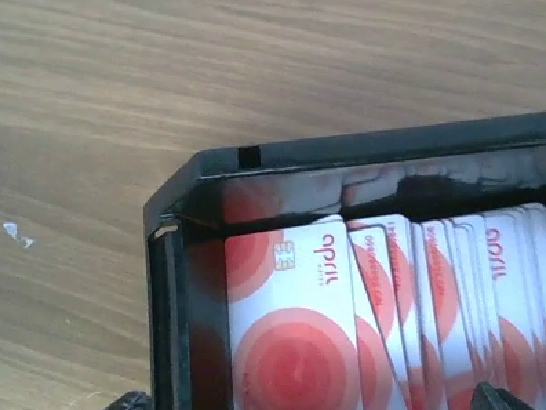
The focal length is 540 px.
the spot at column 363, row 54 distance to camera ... 245 mm
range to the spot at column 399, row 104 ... 236 mm
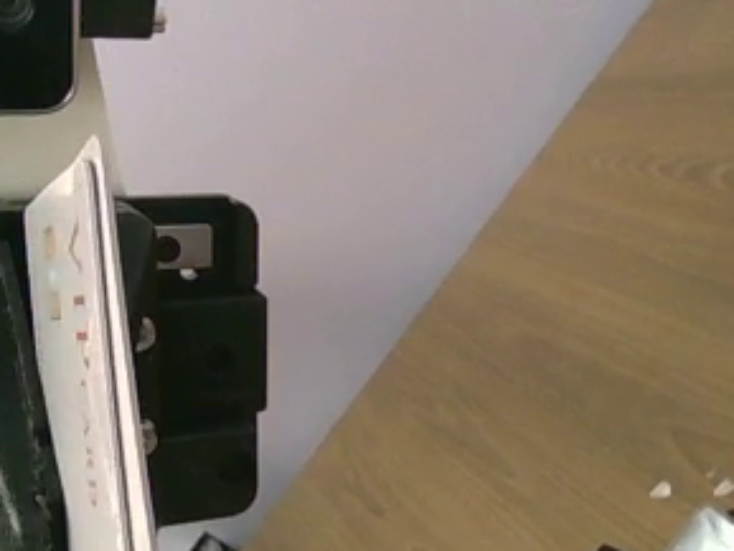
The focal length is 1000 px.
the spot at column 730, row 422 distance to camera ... 450 mm
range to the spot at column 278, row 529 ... 746 mm
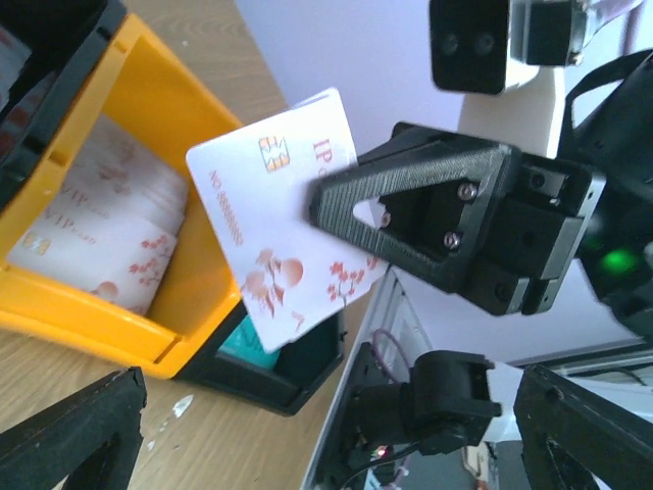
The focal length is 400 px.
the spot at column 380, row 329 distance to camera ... 578 mm
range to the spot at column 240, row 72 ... 481 mm
